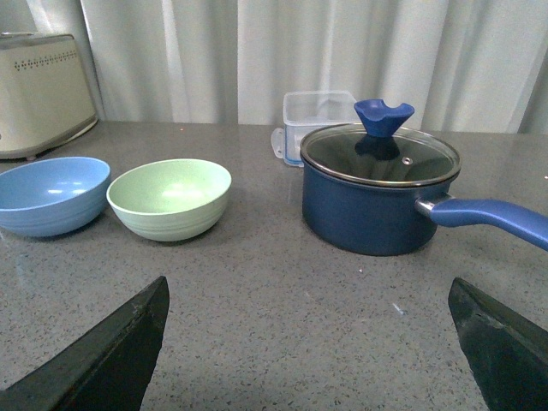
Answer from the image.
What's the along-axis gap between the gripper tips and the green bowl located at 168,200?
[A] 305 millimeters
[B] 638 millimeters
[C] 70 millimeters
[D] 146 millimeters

A

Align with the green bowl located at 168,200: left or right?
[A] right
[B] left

B

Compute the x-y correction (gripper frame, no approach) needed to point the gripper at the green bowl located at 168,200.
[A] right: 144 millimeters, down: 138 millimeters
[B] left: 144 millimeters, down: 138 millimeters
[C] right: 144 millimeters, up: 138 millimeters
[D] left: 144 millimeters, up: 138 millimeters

B

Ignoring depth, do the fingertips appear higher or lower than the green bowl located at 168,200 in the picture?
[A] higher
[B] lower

B

